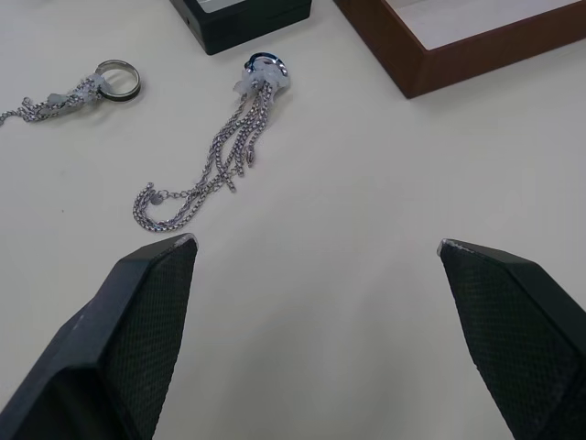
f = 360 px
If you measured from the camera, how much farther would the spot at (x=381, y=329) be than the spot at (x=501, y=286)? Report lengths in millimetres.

45 mm.

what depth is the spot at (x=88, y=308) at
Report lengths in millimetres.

62 mm.

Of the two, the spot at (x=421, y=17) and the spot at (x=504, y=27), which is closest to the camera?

The spot at (x=504, y=27).

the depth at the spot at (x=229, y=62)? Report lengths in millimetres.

192 mm.

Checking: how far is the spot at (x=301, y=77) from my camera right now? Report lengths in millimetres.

187 mm.

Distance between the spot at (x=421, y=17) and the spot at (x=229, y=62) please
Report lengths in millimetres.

117 mm.

